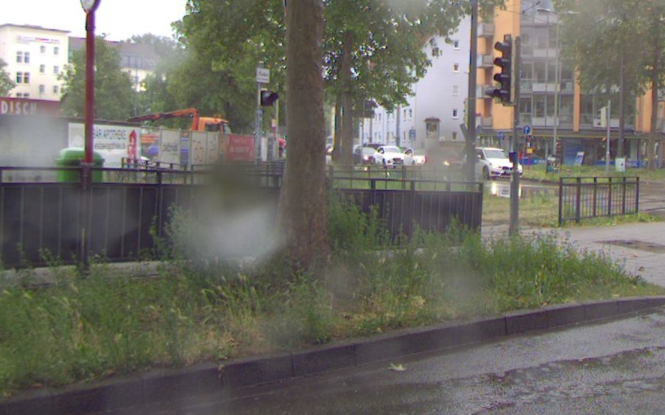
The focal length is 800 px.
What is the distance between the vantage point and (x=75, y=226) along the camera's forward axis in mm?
7569

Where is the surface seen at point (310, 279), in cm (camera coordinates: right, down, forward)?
(-17, 58, 690)

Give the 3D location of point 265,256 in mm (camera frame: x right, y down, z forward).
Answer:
(-550, 391, 6865)

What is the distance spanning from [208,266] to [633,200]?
1496cm

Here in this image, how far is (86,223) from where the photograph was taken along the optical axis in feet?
25.1

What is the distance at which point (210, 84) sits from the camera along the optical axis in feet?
185

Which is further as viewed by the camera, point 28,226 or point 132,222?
point 132,222

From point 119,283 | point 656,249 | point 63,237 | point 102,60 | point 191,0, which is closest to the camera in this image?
point 119,283

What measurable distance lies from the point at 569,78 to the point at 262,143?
6206cm

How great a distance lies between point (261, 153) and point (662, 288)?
14.0 feet

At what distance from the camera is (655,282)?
331 inches

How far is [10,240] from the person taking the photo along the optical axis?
23.7ft

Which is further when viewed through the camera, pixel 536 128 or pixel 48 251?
pixel 536 128

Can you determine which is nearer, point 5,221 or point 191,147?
point 5,221

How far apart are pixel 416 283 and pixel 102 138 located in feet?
57.7

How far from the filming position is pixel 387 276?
715 cm

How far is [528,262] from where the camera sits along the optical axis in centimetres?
854

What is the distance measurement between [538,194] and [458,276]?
1480cm

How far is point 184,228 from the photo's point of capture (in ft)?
21.2

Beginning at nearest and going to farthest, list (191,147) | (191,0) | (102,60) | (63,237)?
(63,237) < (191,0) < (191,147) < (102,60)

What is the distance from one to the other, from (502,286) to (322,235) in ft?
5.90

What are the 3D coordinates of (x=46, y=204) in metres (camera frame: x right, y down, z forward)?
(-2.53, -0.04, 7.44)

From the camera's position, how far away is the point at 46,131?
64.8ft
